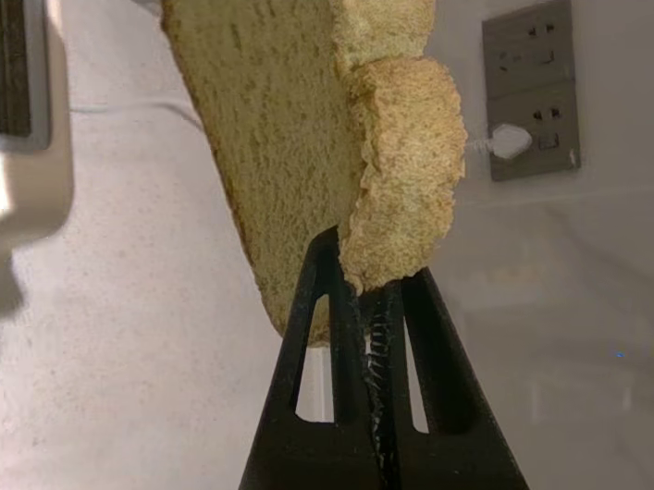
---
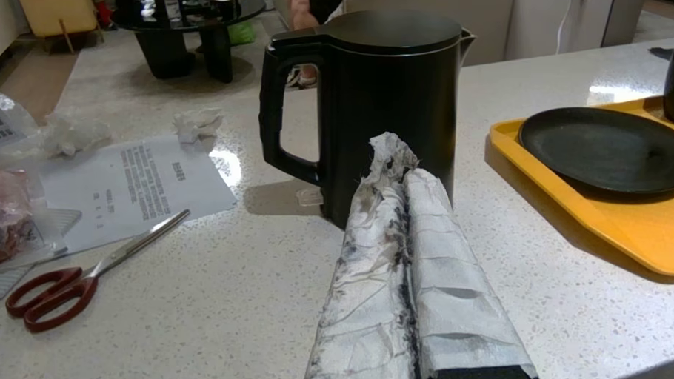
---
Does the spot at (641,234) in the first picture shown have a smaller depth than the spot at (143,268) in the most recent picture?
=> No.
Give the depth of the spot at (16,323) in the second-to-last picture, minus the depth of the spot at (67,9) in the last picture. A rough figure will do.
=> -282 centimetres.
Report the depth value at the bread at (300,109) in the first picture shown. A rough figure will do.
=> 12 centimetres.
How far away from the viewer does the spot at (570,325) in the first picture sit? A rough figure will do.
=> 58 centimetres.
